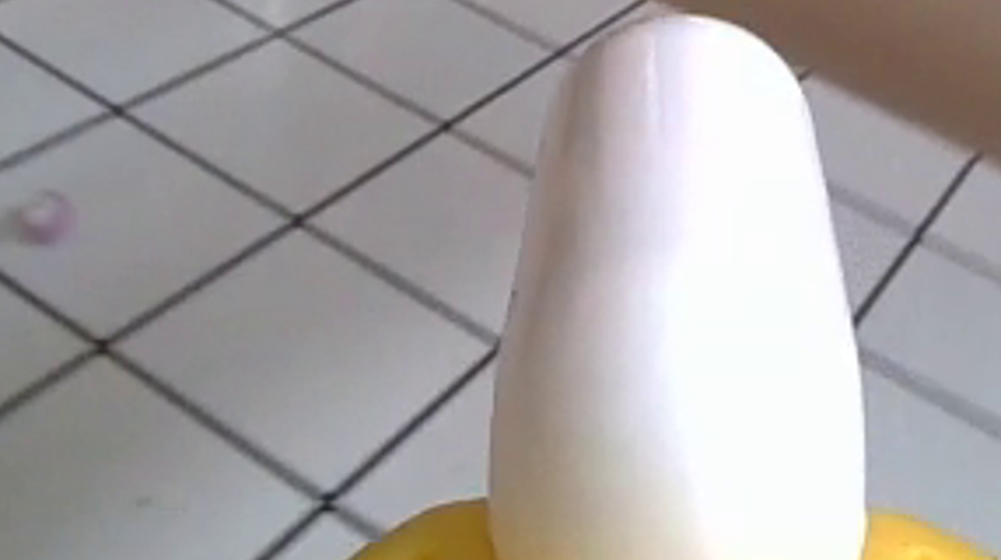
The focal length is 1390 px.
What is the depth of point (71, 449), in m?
0.433
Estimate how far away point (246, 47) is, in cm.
64.5
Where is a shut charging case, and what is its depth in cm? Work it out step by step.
Position in the image: (680, 341)
Opposite edges: (491, 453), (862, 453)
Apparent size = 862 - 491 = 371 px
Real size ~ 2.0 cm
Distance from the camera = focal length * real size / apparent size = 1390 * 2.0 / 371 = 7.5 cm
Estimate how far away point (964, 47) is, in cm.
76.9
